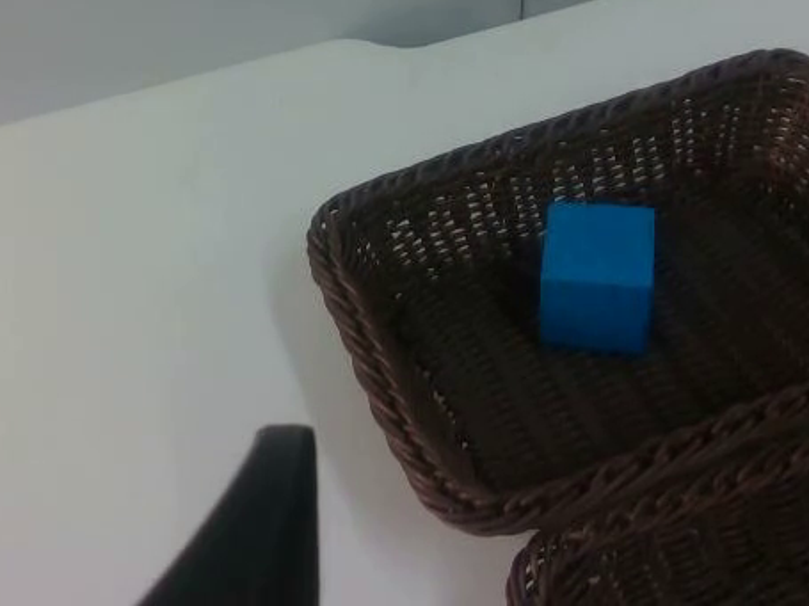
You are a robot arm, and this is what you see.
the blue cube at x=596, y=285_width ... 1.9 inches
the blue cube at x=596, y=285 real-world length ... 2.7 inches
